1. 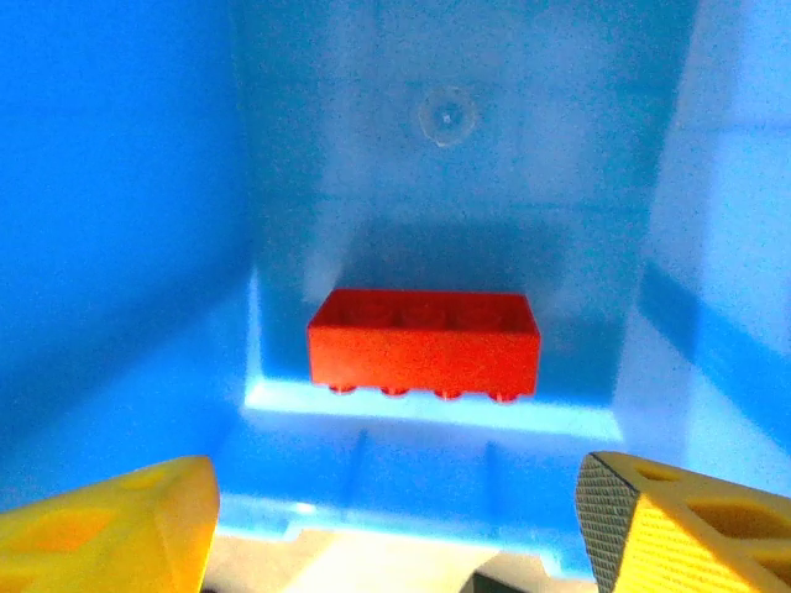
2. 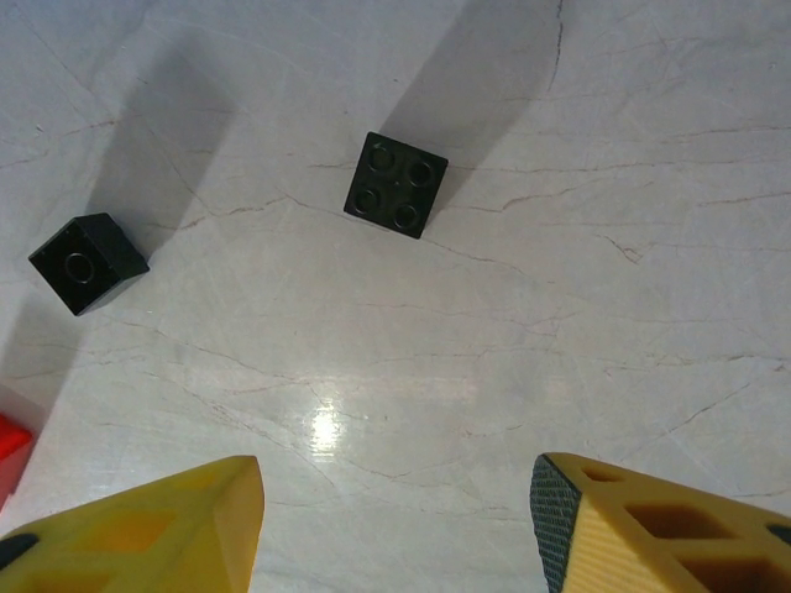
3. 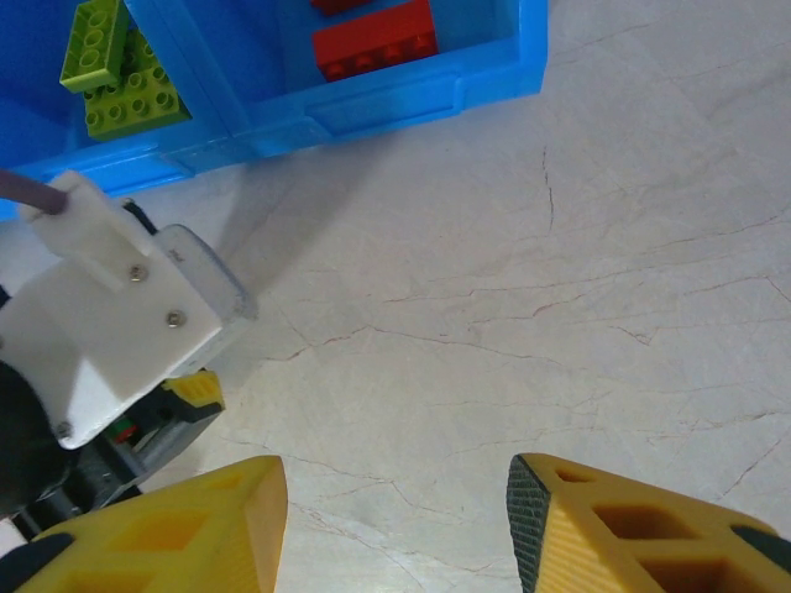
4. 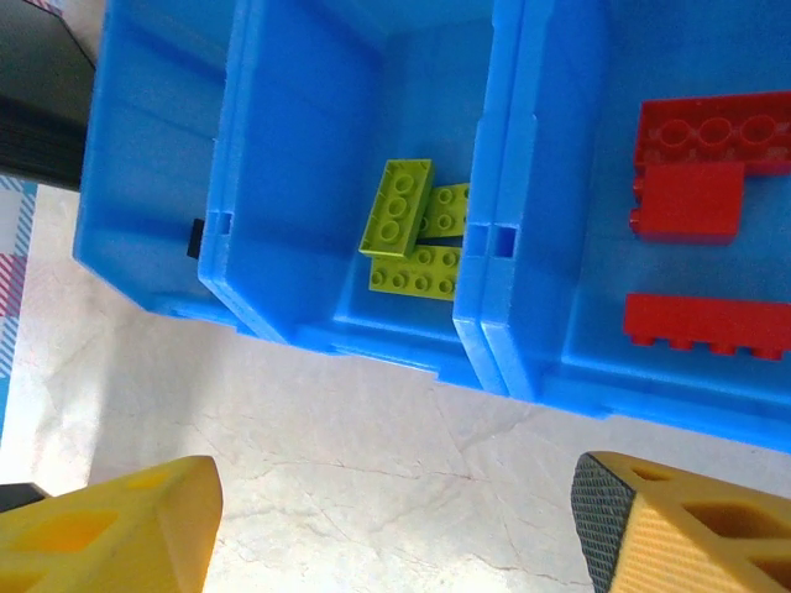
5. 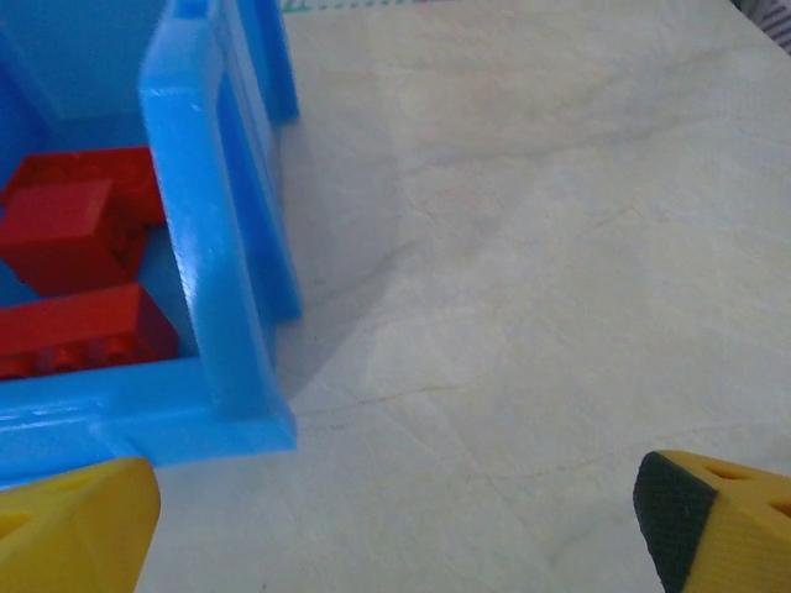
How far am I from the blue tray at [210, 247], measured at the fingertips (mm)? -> 60
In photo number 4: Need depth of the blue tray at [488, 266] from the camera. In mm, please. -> 181
